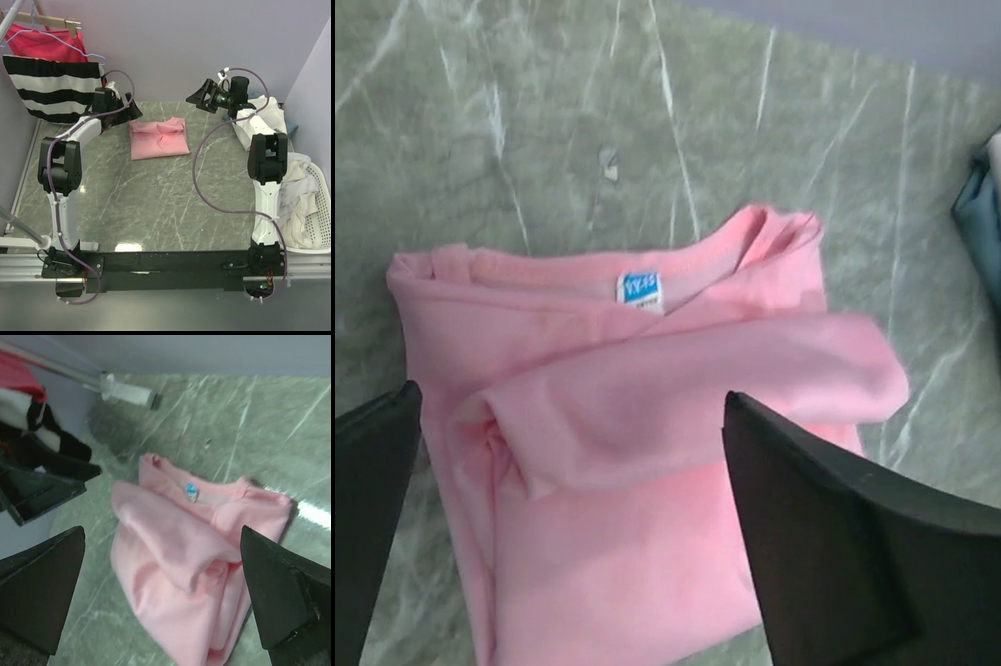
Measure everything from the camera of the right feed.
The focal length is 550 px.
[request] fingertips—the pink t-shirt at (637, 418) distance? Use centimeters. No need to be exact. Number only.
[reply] 5
